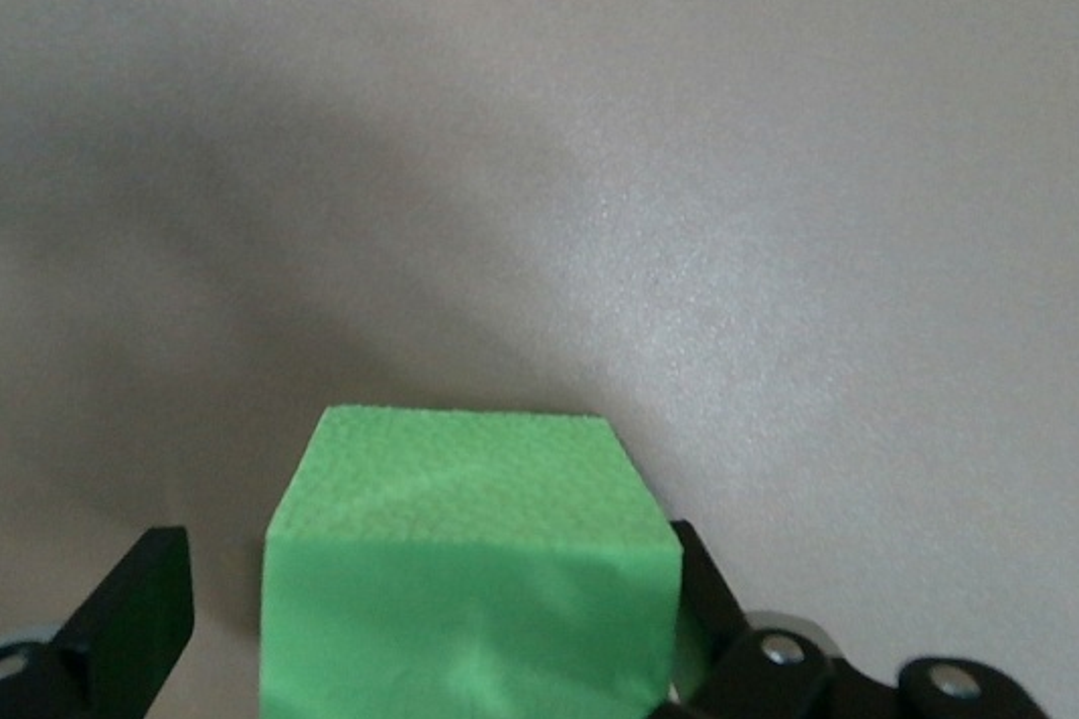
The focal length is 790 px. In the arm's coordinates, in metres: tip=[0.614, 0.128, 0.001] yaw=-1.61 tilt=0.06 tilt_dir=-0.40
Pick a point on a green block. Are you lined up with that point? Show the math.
Green block: pixel (466, 582)
Where the gripper would land: (422, 533)
Offset right in the image ≈ 0.008 m
Offset up in the image ≈ 0.017 m (measured in the arm's xy plane; from this camera angle, the point appears below the landing spot)
Image right, in the arm's axes = (cos(yaw), sin(yaw)) = (cos(-1.61), sin(-1.61)) = (-0.039, -0.999)
Image up, in the arm's axes = (-sin(yaw), cos(yaw)) = (0.999, -0.039)
Move = offset right * image right + offset up * image up = 0.008 * (-0.039, -0.999) + 0.017 * (0.999, -0.039) = (0.017, -0.009) m
Goal = tip + move = (0.614, 0.128) + (0.017, -0.009) = (0.631, 0.119) m
Distance to move = sqrt(0.017^2 + (-0.009)^2) = 0.019 m
Lined up (within 0.02 m)? 0.019 < 0.02, so yes
